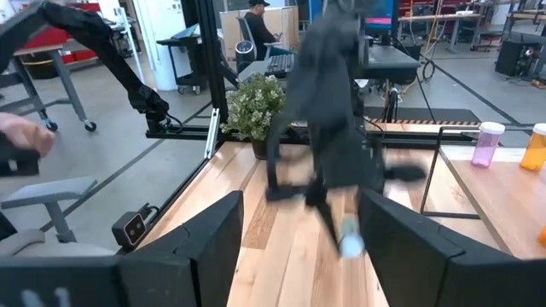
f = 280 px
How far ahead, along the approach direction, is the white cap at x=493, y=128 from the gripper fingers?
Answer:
Looks like 26.3 cm.
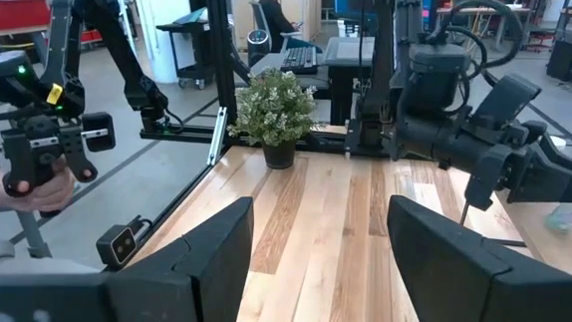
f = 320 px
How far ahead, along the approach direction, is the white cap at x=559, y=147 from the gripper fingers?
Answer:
Looks like 24.2 cm.
